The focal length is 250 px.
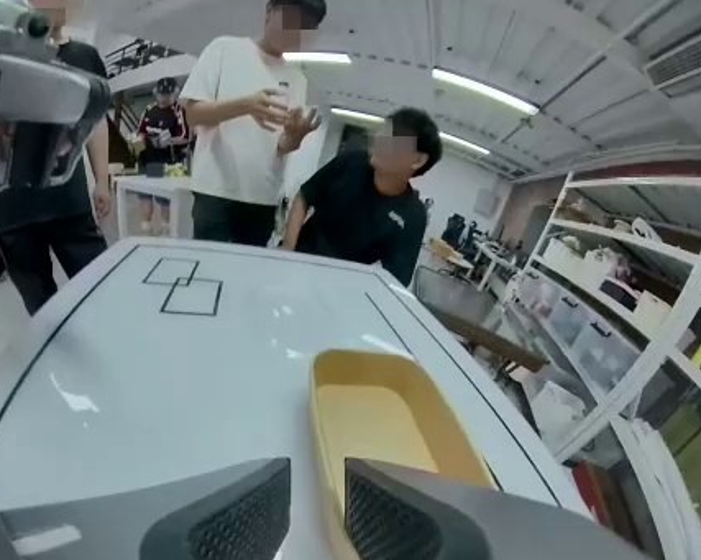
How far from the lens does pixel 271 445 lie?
6.25 inches

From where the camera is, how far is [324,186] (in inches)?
42.14

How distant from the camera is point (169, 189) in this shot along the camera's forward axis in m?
1.209

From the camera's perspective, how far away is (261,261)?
0.465 metres

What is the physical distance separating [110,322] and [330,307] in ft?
0.994

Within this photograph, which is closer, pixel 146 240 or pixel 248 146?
pixel 146 240

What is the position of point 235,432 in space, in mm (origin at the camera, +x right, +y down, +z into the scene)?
(-89, 118, 157)

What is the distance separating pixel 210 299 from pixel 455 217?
6417 millimetres

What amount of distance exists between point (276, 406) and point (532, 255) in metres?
3.278

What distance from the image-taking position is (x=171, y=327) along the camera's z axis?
23.3 cm

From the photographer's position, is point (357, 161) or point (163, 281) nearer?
point (163, 281)

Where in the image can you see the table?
[156, 370]

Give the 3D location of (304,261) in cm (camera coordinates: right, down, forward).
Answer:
(-9.7, -4.0, 52.8)

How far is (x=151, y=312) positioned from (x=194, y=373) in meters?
0.117

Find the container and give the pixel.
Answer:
(376, 419)

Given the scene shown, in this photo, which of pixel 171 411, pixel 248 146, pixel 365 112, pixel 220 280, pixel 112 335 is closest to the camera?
pixel 171 411

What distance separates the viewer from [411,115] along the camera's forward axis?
2.636 ft

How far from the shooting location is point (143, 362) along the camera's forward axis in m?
0.178

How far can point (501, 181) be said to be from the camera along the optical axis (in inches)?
227.34
